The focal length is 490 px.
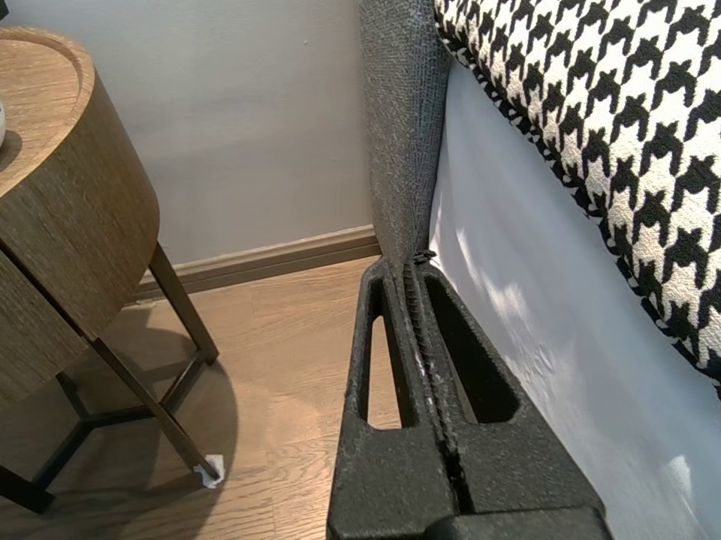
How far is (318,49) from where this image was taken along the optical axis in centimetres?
62.7

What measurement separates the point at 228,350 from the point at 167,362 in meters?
0.13

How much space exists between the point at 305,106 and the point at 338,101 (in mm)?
47

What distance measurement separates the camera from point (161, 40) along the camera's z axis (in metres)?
0.59

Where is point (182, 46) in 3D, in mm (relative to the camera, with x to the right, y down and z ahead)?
(-226, -284, 601)

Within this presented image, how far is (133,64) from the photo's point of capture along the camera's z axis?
0.61m

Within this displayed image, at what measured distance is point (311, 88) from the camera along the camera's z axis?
26.32 inches

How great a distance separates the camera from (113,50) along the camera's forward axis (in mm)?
592

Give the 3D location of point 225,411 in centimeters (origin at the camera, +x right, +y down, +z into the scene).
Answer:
(-24.8, 25.9, 86.9)

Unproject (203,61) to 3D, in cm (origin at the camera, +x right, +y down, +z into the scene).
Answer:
(-20.5, -27.3, 62.0)

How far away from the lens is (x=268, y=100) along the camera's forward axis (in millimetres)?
675

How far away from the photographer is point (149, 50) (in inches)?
23.56

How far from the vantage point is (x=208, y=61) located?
620mm

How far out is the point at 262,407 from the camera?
0.87 m
